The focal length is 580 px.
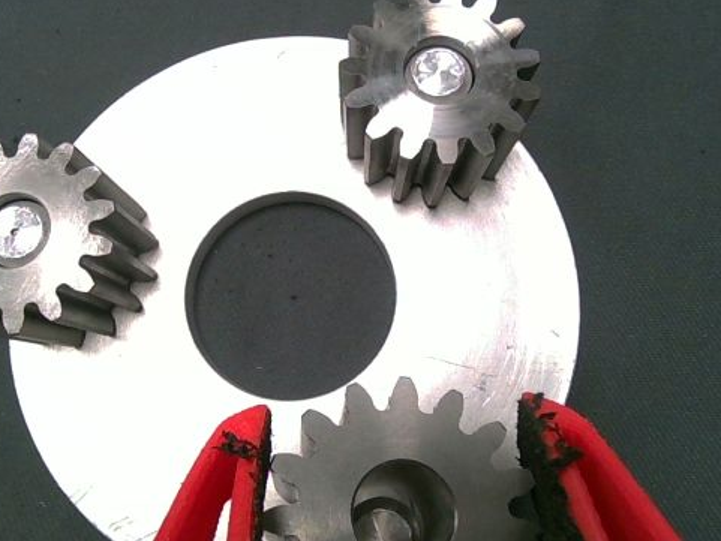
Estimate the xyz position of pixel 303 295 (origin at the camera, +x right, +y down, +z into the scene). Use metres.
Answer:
(-0.014, 0.006, 0.142)

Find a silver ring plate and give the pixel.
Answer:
(487, 324)

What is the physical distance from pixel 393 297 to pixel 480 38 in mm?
62

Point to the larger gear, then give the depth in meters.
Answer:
[450,480], 0.092 meters

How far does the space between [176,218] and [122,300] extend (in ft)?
0.084

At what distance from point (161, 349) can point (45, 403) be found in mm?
29

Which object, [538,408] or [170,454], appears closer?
[538,408]

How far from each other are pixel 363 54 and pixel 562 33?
0.238 feet

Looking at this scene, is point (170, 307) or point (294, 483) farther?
point (170, 307)

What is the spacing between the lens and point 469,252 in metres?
0.141

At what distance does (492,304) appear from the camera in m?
0.138

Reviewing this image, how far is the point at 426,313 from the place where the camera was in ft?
0.451

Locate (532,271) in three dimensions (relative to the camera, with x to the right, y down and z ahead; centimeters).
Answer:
(4.2, 0.0, 14.0)

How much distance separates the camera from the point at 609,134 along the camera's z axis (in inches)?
6.13

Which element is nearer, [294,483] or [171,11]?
[294,483]

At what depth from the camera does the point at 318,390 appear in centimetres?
13.6

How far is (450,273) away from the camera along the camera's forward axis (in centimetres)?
13.9

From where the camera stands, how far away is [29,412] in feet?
0.423

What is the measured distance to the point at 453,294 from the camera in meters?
0.138
